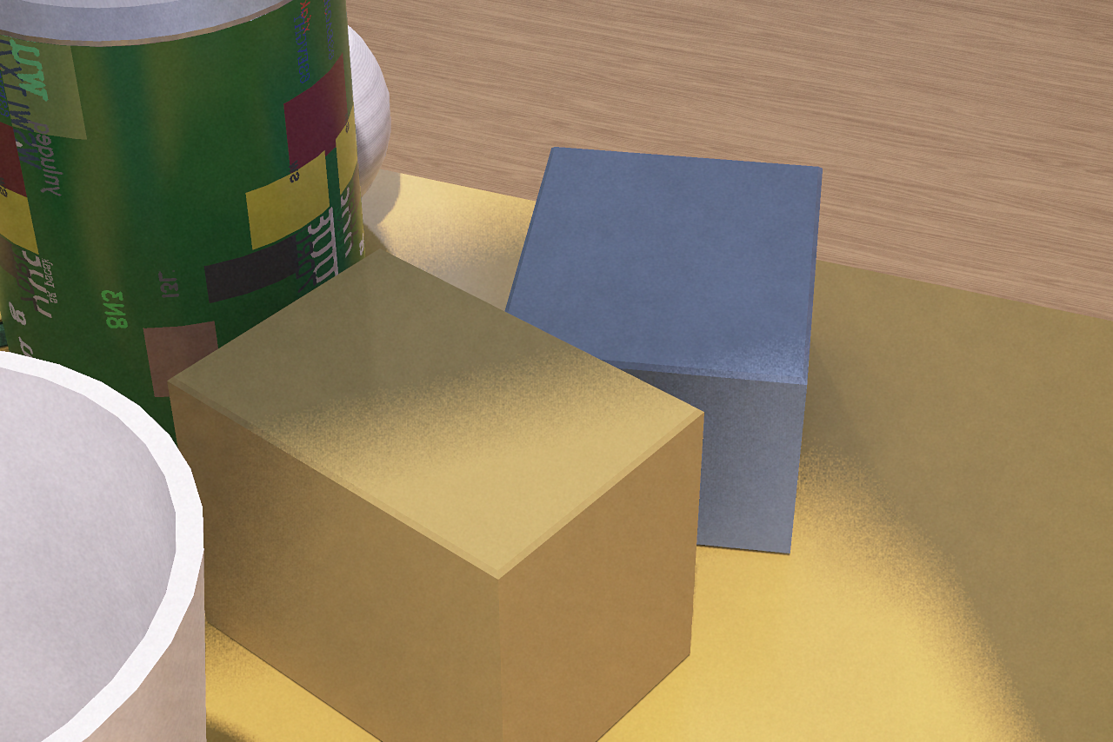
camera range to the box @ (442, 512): 296 millimetres
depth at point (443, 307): 338 millimetres
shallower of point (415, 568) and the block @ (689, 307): point (415, 568)
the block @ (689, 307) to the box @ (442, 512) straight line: 87 millimetres
